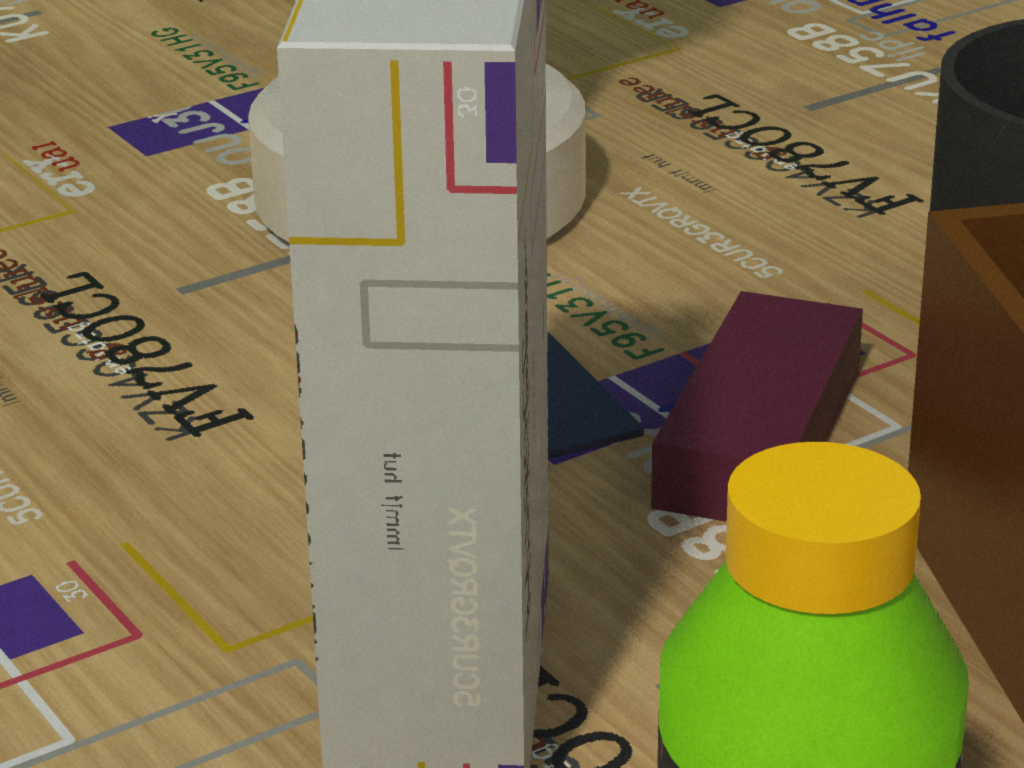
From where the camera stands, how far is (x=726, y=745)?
38.4cm

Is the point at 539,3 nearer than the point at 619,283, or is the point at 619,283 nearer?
the point at 539,3

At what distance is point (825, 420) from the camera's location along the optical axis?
610mm

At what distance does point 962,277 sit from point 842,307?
0.381 ft

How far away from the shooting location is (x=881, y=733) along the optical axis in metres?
0.38

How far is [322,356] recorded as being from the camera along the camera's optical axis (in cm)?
43.8

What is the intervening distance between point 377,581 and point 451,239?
0.07 m

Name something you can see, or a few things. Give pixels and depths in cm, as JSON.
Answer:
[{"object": "block", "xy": [754, 396], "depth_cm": 59.9}]

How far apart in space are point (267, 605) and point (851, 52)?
14.69 inches

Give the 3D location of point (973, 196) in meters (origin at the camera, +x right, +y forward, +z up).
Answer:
(0.109, 0.577, 0.044)

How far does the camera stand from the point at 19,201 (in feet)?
2.45

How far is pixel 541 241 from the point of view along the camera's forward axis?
0.50m

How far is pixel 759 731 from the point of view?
381 mm

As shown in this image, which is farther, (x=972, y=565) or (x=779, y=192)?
(x=779, y=192)

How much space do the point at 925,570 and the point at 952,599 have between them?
15 mm

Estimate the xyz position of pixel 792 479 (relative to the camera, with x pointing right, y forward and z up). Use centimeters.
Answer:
(4.4, 38.7, -1.5)

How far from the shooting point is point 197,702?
524 mm

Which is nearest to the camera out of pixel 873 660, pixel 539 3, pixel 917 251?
pixel 873 660
